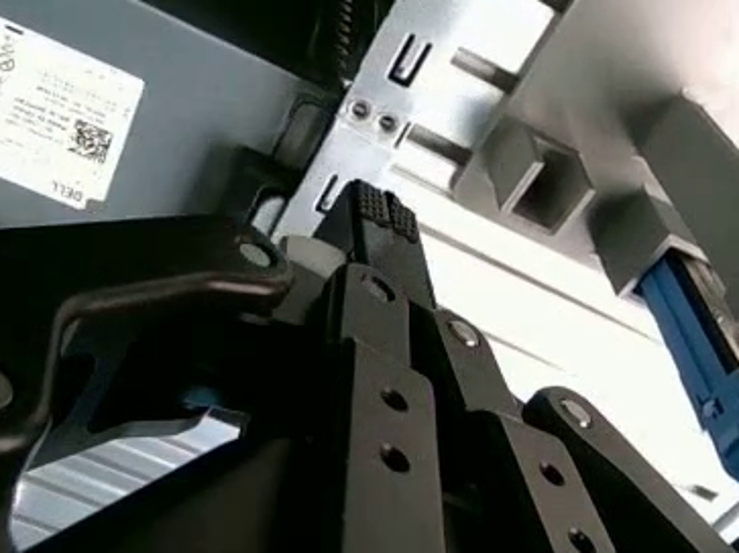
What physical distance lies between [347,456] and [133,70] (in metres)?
0.144

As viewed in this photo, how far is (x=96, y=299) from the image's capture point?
3.49 inches

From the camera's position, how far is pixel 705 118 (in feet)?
1.103

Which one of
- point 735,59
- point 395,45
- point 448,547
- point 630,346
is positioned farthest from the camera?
point 630,346

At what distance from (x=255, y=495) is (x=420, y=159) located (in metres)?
0.311

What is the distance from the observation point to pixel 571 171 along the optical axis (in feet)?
1.161

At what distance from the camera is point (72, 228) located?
0.319ft

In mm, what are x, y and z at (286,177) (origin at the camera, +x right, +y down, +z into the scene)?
(-21, -25, 202)

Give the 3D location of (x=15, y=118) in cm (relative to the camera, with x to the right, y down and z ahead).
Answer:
(-9.1, -4.0, 20.1)

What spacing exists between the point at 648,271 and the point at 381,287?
10.36 inches

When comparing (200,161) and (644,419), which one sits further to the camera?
(644,419)

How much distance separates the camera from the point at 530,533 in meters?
0.086

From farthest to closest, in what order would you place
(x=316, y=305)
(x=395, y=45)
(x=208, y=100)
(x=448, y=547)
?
(x=208, y=100) → (x=395, y=45) → (x=316, y=305) → (x=448, y=547)

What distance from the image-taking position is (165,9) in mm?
189

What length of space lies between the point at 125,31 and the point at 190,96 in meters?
0.021

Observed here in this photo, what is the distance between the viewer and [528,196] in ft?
1.171

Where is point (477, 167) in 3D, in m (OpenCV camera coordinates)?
(0.049, -0.050, 0.378)

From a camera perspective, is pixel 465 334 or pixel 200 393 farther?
pixel 465 334

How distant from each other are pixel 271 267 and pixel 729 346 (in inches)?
9.51

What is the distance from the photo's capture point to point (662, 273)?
354mm

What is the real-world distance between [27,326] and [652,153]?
0.327 meters

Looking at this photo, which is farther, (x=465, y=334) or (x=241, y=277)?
(x=465, y=334)

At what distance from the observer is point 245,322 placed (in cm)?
11.0
